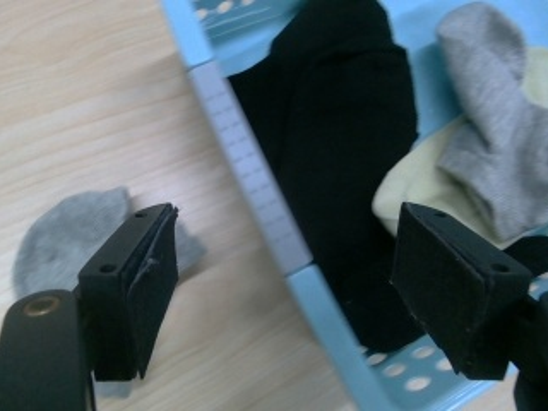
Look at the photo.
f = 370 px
The depth gap between the point at [69, 216] and the farther point at [142, 202] is 27 mm.
The distance separating the point at [84, 115] and the point at [142, 202] is roughly 58 mm.
The range from the camera to the point at [125, 315] is 67 mm.
Comparing the point at [105, 329] with the point at [377, 77], the object at greater depth is the point at [377, 77].
